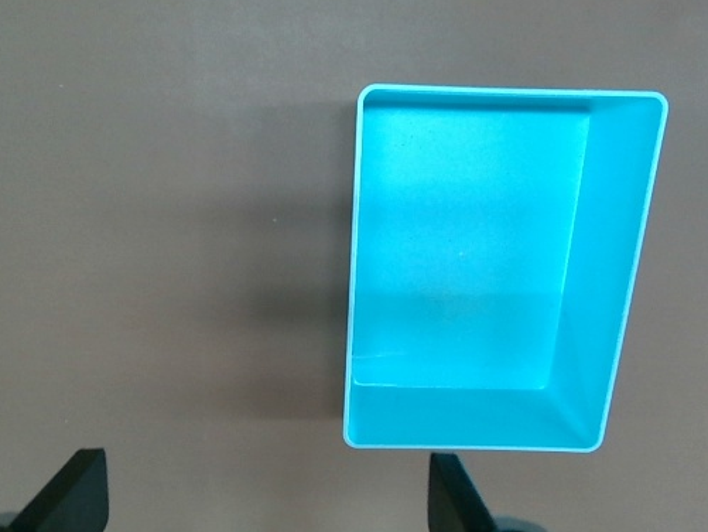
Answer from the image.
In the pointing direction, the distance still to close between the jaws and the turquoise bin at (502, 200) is 388 mm.
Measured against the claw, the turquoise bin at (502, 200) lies right.
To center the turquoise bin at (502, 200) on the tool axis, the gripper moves 205 mm to the right and 81 mm up.
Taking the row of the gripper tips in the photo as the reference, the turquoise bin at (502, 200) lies above it.
